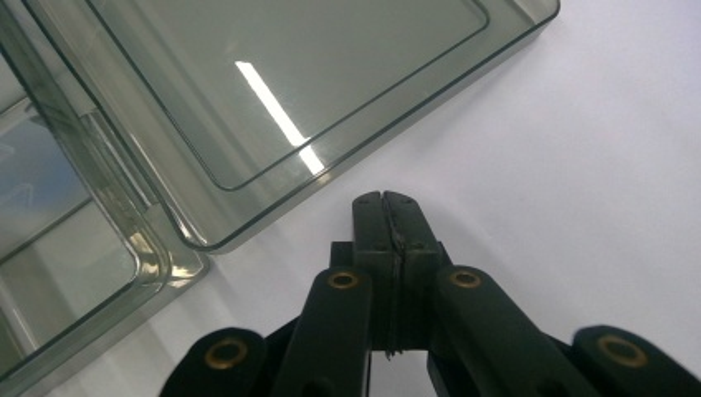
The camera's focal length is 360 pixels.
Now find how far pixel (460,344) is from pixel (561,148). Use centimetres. 8.8 cm
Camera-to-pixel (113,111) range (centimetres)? 12.8 cm
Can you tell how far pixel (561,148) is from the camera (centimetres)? 11.9 cm
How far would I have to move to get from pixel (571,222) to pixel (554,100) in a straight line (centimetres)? 4.2 cm
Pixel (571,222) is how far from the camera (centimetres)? 11.5 cm
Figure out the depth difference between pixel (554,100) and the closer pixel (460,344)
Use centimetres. 6.1 cm
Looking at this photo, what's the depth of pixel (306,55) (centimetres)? 12.8 cm
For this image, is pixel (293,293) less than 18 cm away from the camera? yes
